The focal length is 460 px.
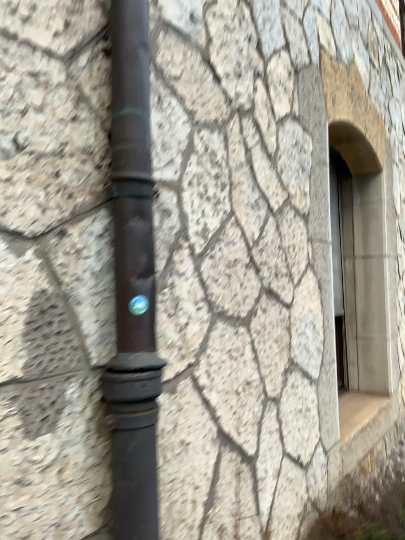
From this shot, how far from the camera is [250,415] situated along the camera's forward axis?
5.74ft

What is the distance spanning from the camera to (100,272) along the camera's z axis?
3.82ft

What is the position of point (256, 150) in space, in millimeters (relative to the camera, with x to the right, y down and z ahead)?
(226, -496, 1922)

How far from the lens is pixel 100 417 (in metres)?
1.13

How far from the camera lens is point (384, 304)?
12.1 ft

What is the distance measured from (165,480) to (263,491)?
2.16ft

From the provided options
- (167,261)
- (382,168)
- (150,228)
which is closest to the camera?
(150,228)

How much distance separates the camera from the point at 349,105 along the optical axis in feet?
10.4

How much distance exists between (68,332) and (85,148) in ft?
1.46

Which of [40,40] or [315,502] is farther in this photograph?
[315,502]

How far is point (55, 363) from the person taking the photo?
3.44 ft

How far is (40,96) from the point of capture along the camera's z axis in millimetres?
1025

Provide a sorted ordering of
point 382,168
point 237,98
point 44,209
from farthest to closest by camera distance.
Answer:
point 382,168, point 237,98, point 44,209

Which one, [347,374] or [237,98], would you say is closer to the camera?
[237,98]

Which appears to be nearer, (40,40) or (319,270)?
(40,40)

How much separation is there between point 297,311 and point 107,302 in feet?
4.22

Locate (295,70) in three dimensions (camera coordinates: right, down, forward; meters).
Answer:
(0.48, -1.02, 2.35)

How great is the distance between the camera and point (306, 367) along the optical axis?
7.45ft

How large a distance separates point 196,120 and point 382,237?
8.67 ft

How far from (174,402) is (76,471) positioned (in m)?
0.38

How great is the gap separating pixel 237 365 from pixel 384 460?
5.03ft

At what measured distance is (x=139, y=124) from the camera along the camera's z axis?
1.14 meters

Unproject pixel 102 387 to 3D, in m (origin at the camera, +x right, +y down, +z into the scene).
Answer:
(-0.24, 0.28, 1.11)
